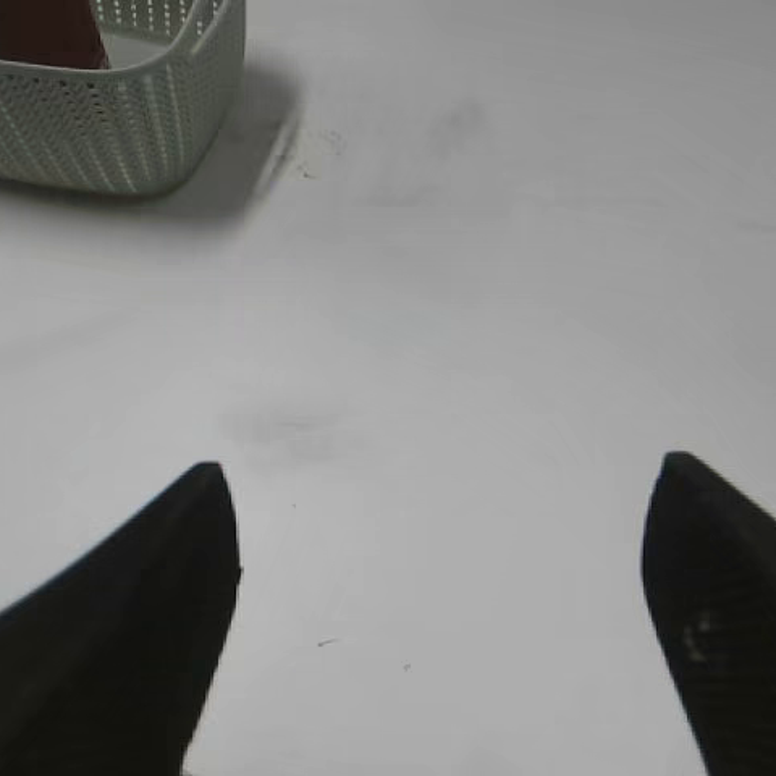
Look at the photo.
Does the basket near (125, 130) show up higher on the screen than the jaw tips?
Yes.
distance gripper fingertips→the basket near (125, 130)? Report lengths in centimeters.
Close to 30.7 cm.
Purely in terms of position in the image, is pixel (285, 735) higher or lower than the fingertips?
In the image, pixel (285, 735) appears lower than the fingertips.
